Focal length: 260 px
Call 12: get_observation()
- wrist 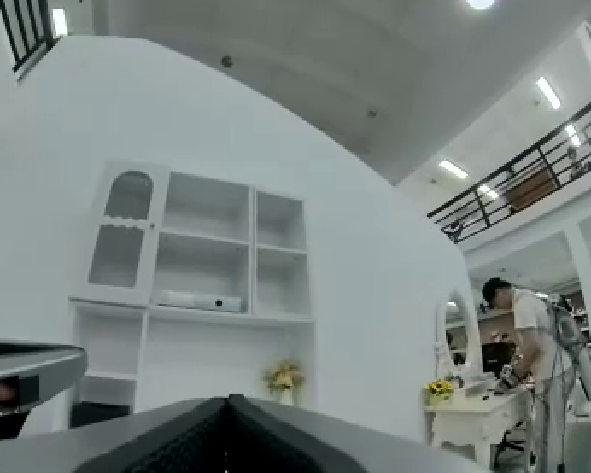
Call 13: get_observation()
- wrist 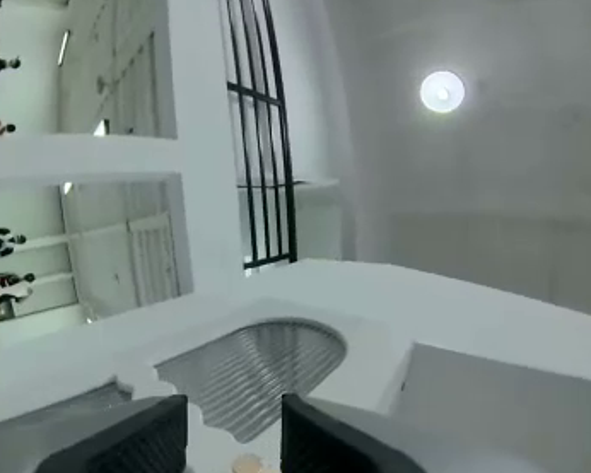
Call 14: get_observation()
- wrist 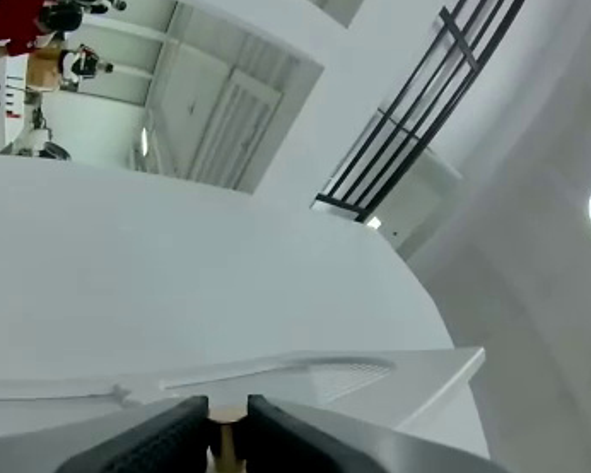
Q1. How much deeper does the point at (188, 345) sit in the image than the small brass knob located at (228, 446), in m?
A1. 0.49 m

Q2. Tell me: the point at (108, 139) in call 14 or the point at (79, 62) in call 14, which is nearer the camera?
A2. The point at (79, 62) in call 14

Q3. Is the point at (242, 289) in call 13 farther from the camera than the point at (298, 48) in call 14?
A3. Yep

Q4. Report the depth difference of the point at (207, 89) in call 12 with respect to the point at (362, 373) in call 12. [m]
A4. 0.49 m

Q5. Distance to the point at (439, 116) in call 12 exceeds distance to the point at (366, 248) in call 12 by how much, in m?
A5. 3.04 m

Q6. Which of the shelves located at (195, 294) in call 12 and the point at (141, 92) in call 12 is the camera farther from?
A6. The point at (141, 92) in call 12

